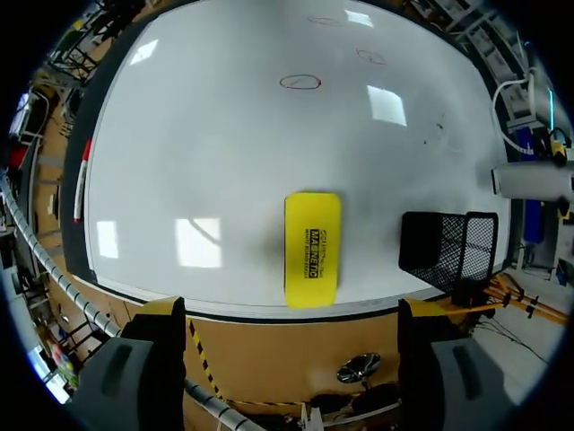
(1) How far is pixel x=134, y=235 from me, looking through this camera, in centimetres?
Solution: 17.7
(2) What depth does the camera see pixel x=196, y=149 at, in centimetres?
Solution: 17.8
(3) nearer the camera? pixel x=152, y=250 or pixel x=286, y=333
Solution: pixel x=152, y=250
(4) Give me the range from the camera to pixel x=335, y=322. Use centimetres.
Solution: 20.8
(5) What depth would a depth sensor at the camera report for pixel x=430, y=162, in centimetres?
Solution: 19.5
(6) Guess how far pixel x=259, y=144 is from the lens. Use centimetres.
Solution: 18.2
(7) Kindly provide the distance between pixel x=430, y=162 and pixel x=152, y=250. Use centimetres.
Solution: 37.1
